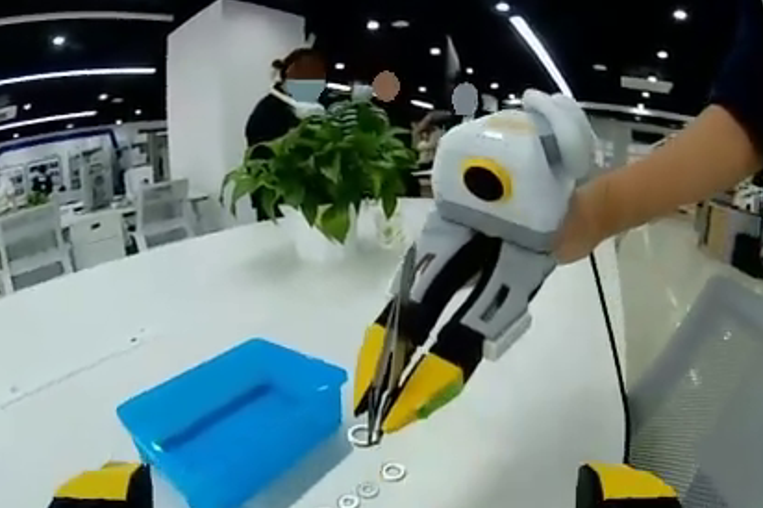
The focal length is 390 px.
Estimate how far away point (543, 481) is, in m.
0.25
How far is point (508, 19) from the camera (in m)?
3.19
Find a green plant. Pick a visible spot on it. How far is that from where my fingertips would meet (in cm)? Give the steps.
Where the fingertips would meet: pixel (371, 478), depth ≈ 11.6 cm
Green plant: pixel (326, 173), depth ≈ 65.9 cm
Ahead = object depth − fingertip depth = 65.9 − 11.6 = 54.3 cm
Right of the fingertips ≈ -6.3 cm
Down from the fingertips ≈ -27.1 cm
Total distance = √(ahead² + right² + down²) = √(54.3² + (-6.3)² + (-27.1)²) = 61.0 cm
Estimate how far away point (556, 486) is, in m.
0.24
